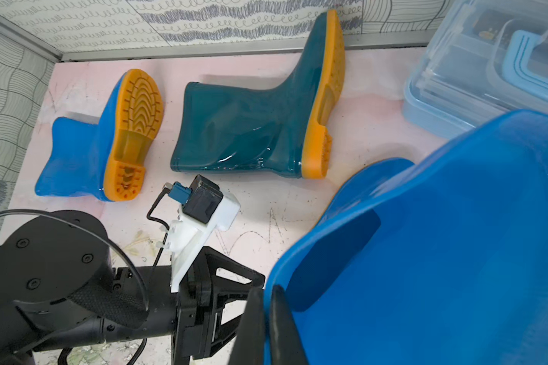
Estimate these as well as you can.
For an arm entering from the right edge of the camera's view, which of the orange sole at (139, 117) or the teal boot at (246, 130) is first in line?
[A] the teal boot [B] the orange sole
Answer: [A]
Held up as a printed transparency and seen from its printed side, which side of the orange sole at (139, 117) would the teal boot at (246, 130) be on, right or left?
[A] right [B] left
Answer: [A]
